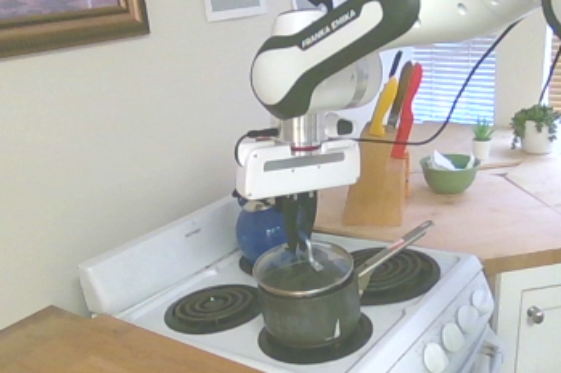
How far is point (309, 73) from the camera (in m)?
0.739
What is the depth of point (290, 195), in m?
0.962
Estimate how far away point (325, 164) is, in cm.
97.0
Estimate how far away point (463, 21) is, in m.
0.652
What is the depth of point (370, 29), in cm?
67.4
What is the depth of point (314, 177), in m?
0.966
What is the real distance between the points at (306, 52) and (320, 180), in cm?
26.8
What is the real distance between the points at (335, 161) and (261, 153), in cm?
12.8
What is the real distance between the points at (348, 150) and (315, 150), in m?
0.064
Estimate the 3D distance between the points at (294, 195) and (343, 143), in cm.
10.5
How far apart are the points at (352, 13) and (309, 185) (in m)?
0.324
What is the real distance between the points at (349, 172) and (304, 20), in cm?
24.1
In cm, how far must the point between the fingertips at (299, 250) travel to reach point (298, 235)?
3.2
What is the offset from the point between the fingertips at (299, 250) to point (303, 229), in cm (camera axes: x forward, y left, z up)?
-1.5, -0.5, 3.2
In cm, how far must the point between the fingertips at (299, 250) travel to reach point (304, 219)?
5.4
